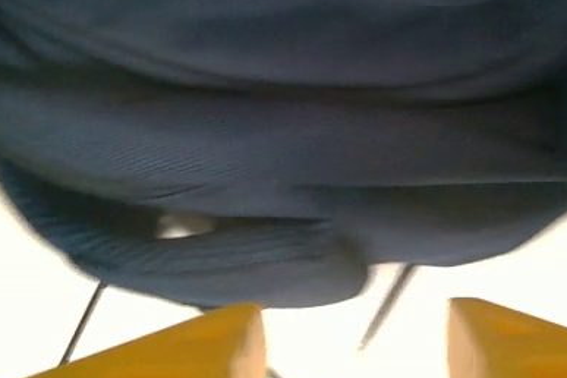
Teleop check: in the wrist view, should I jog up or down to line up with the large navy fabric backpack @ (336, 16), and how far?
A: 3.9 cm up B: 3.9 cm down
A

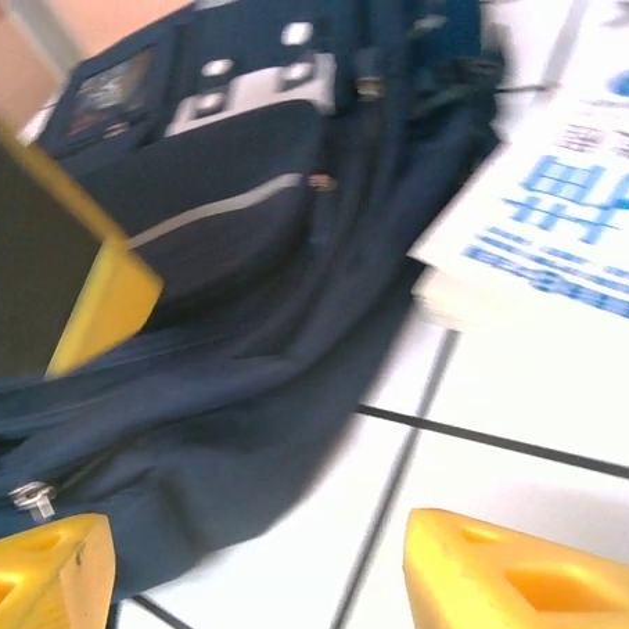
Teleop check: in the wrist view, should I jog up or down to line up with the bag @ (272, 146), and how far?
A: 3.7 cm down B: 3.7 cm up
B

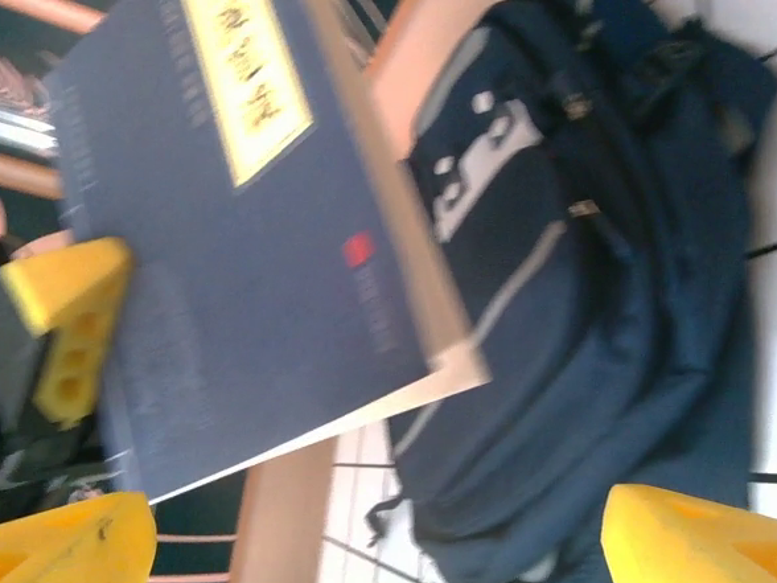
Teleop check: in the wrist view, should I jog up or down to line up with the bag @ (579, 161), and how far?
A: 2.4 cm down B: 2.4 cm up
B

